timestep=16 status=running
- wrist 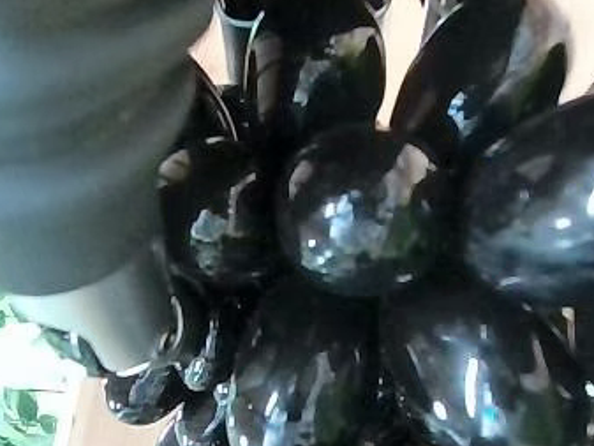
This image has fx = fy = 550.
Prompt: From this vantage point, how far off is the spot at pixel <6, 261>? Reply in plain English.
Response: Around 64 mm.

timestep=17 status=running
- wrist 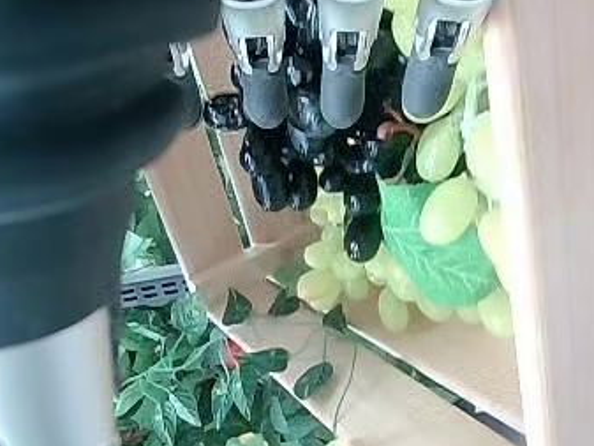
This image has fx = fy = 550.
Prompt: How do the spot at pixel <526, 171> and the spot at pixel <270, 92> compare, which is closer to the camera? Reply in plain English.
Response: The nearer one is the spot at pixel <526, 171>.

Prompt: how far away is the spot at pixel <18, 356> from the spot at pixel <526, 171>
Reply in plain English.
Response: Just about 111 mm.

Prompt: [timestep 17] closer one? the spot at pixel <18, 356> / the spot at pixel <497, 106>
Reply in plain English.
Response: The spot at pixel <18, 356> is closer to the camera.

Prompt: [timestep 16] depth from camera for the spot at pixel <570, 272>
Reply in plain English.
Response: 66 mm.

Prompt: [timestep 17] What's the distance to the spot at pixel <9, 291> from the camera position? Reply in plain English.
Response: Around 58 mm.

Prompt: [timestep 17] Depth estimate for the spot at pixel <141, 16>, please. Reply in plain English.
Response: About 55 mm from the camera.

